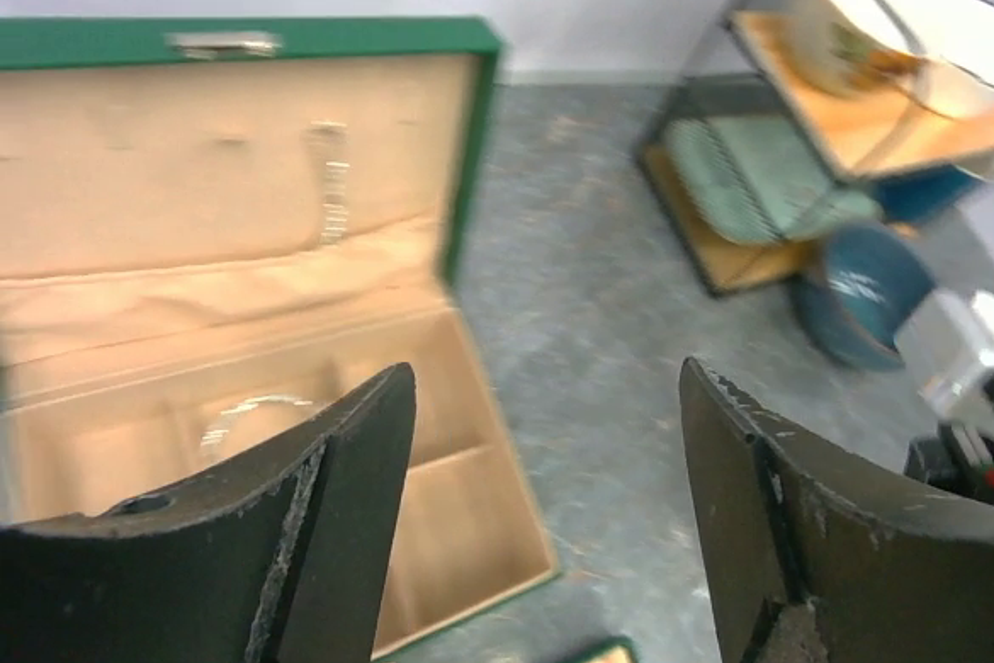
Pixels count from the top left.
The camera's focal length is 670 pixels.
**How far do I need to slide sideways to line up with the open green box at [474, 138]? (Use 'not visible' if it's out of view.)**
3.8 centimetres left.

